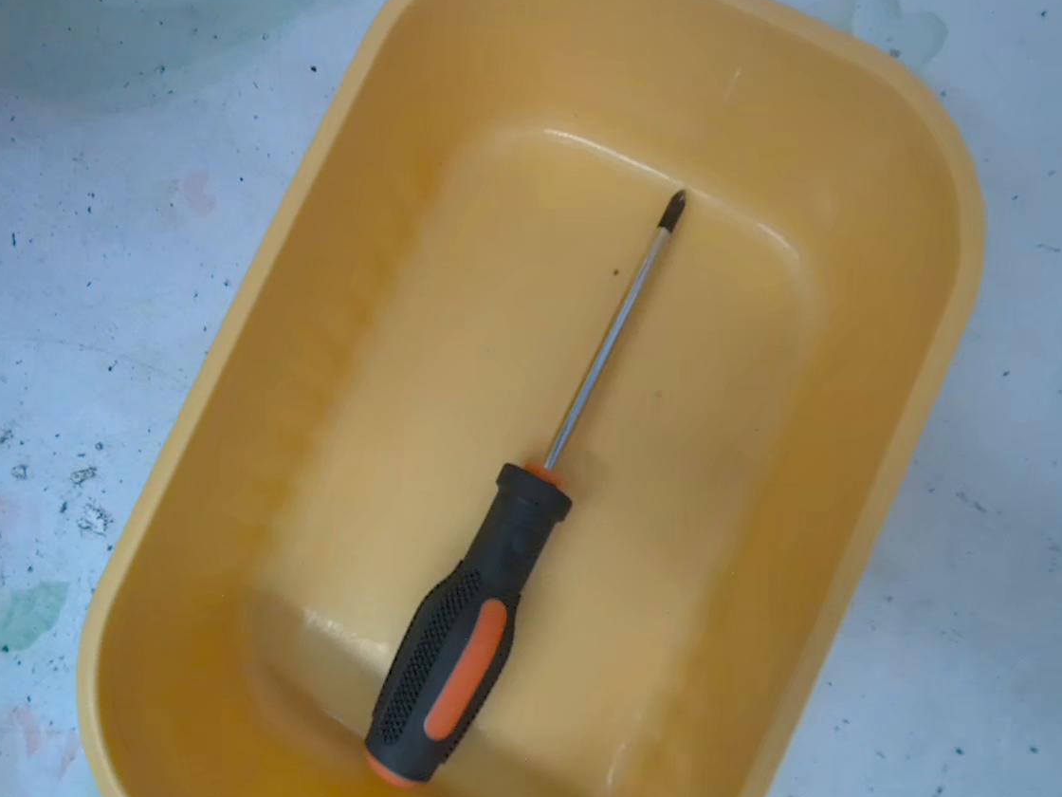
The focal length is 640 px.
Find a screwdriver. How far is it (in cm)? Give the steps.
Location: (459, 635)
Edges: (388, 780), (683, 191)
Apparent size = √((683 − 388)² + (780 − 191)²) = 659 px
True size ≈ 19.5 cm
Distance = focal length × true size / apparent size = 640 × 19.5 / 659 = 18.9 cm
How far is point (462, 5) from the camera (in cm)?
17.4
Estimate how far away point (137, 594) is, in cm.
16.2
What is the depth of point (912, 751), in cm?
20.5
